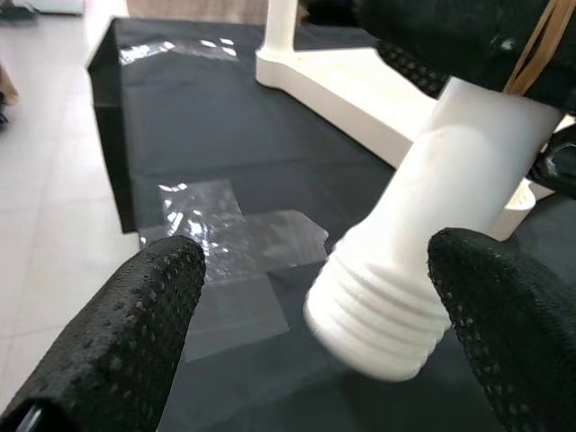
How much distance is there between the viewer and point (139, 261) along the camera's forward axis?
7.8cm

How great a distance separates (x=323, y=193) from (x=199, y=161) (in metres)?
0.12

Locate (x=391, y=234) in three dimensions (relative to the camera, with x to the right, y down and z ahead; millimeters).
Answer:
(38, 7, 140)

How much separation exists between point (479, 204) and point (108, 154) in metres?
0.81

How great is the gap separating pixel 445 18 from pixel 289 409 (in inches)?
6.70

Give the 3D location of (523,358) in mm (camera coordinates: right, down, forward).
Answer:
(41, 25, 65)

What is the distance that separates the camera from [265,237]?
0.27m

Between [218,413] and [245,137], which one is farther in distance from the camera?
[245,137]

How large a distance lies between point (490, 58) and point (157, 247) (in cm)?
10.6

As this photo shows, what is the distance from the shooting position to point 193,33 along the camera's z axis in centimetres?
63.7

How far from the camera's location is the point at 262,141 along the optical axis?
374 millimetres

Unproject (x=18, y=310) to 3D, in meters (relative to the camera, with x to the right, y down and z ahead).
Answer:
(-0.711, 0.248, 0.949)

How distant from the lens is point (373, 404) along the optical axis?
178mm

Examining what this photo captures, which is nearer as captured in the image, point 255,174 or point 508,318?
point 508,318

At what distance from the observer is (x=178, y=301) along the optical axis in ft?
0.27

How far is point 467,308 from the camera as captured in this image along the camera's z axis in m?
0.08

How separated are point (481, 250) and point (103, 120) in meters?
0.81

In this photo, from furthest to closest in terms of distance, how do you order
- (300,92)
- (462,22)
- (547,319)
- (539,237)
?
(300,92), (539,237), (462,22), (547,319)

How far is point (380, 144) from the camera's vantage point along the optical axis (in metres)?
0.37

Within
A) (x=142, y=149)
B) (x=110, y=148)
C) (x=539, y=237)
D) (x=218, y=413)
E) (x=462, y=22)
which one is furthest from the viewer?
(x=110, y=148)

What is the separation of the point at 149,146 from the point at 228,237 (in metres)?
0.15

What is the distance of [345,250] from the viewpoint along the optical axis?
151 millimetres
